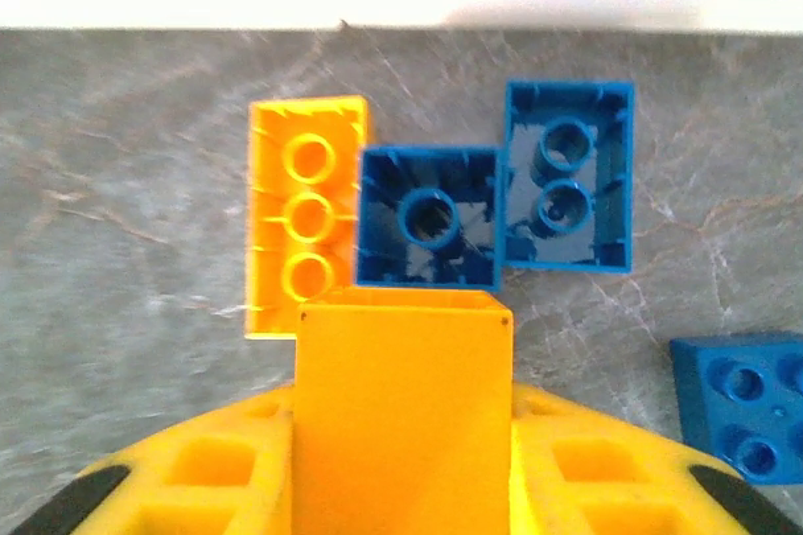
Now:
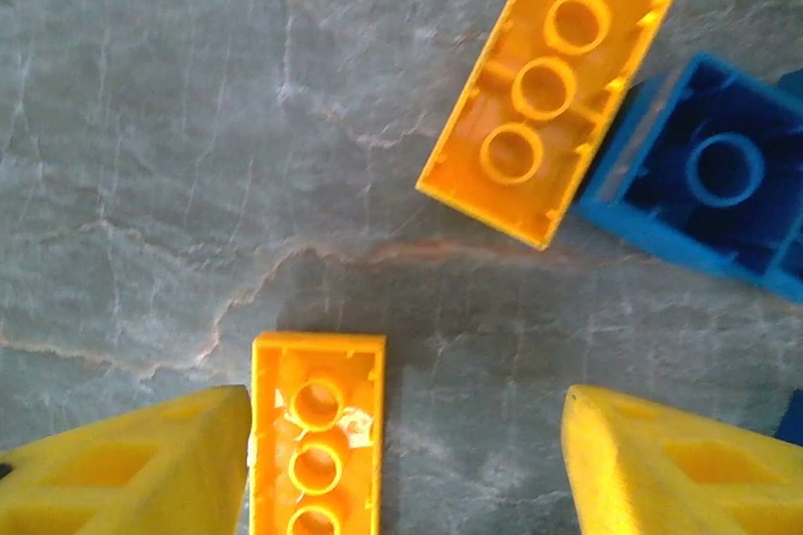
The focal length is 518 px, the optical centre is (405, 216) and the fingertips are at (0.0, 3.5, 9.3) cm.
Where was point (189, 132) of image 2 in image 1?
[99, 370]
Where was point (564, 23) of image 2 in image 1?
[304, 162]
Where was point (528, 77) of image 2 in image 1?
[297, 213]
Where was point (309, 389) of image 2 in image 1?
out of view
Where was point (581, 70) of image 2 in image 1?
[331, 187]
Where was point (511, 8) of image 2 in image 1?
[257, 174]
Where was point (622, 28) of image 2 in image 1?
[350, 141]
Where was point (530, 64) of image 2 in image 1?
[289, 204]
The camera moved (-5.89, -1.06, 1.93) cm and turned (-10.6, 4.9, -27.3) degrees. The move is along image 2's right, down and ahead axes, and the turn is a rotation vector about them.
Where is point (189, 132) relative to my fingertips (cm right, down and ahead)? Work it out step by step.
Match in image 1: (99, 370)
Lens distortion: small
With the camera's turn undone = (99, 370) rotated by (10.6, -4.9, 27.3) degrees = (25, 106)
Parallax in x = 25 - 189 = -164 px
Pixels from centre = 25 - 405 = -380 px
Depth = (focal length · move right - pixels from centre · move ahead) / parallax = (518 · (-5.89) - (-380) · 1.93) / (-164) = (-3051.02 - (-733.4)) / (-164) = -2317.62 / (-164) = 14.1 cm
Right of the camera = (x - centre x) · depth / focal length = (189 - 405) · 14.1 / 518 = -5.9 cm
Down from the camera = (y - centre y) · depth / focal length = (132 - 216) · 14.1 / 518 = -2.3 cm
Offset = (right, down, depth) - fingertips = (-5.9, -2.3, 14.1) - (0.0, 3.5, 9.3) = (-5.9, -5.8, 4.8) cm
Would closing now pinch that exact spot? no
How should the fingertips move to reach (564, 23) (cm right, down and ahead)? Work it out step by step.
Match in image 1: (304, 162)
Lens distortion: small
With the camera's turn undone = (304, 162) rotated by (10.6, -4.9, 27.3) degrees = (315, 9)
Parallax in x = 315 - 564 = -249 px
Pixels from centre = 315 - 405 = -90 px
Depth = (focal length · move right - pixels from centre · move ahead) / parallax = (518 · (-5.89) - (-90) · 1.93) / (-249) = (-3051.02 - (-173.7)) / (-249) = -2877.32 / (-249) = 11.6 cm
Right of the camera = (x - centre x) · depth / focal length = (564 - 405) · 11.6 / 518 = 3.6 cm
Down from the camera = (y - centre y) · depth / focal length = (23 - 216) · 11.6 / 518 = -4.3 cm
Offset = (right, down, depth) - fingertips = (3.6, -4.3, 11.6) - (0.0, 3.5, 9.3) = (3.6, -7.8, 2.3) cm
Would closing now pinch that exact spot? no
